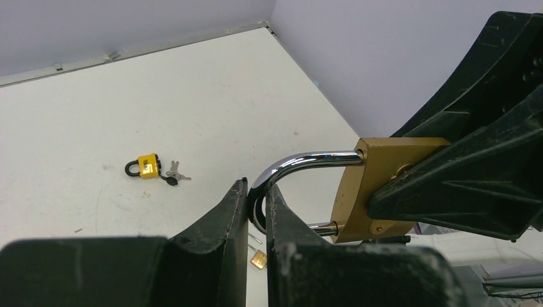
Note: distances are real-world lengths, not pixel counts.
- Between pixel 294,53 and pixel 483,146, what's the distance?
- 35.1 inches
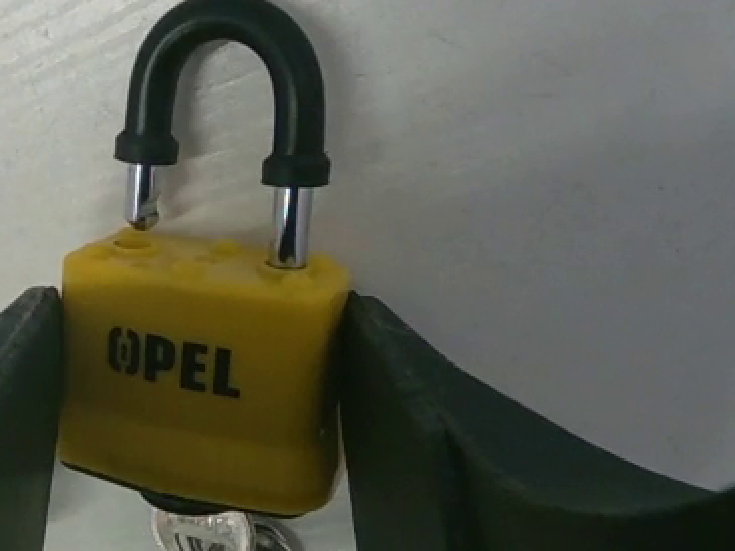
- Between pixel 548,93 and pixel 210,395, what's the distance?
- 2.7 inches
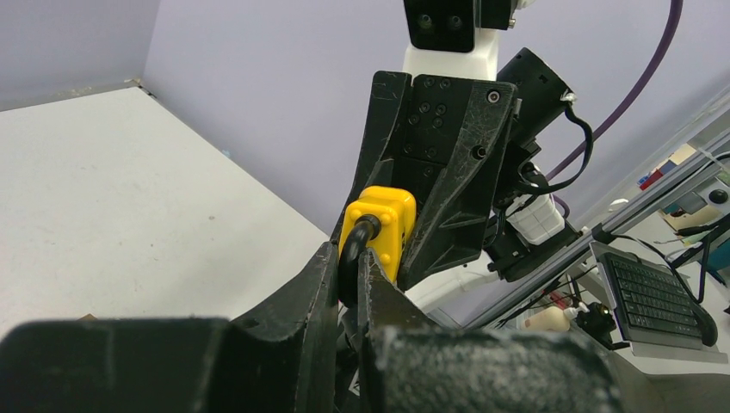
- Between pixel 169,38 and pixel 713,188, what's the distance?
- 42.9 inches
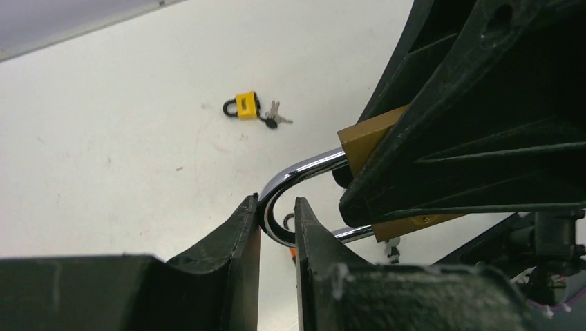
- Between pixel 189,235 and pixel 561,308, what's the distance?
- 24.1 inches
